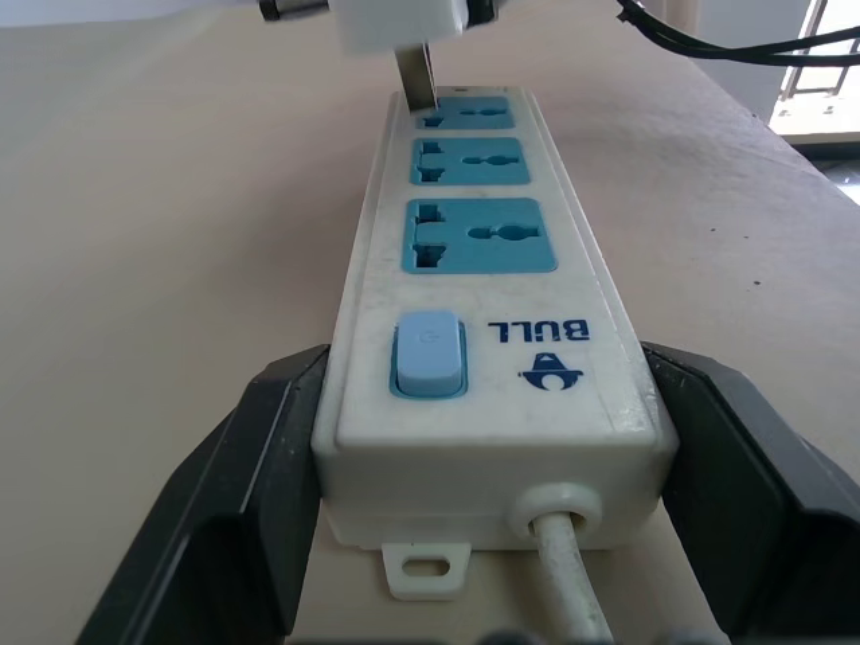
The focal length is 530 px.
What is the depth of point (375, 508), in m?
0.09
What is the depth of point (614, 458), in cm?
7.9
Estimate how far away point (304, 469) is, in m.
0.08
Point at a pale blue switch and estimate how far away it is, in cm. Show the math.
Location: (427, 359)
Edges: (397, 354), (461, 354)
Span in pixels = 461 - 397 = 64 px
Real span ≈ 1.0 cm
Depth = focal length · real span / span in pixels = 530 · 1.0 / 64 = 8.3 cm
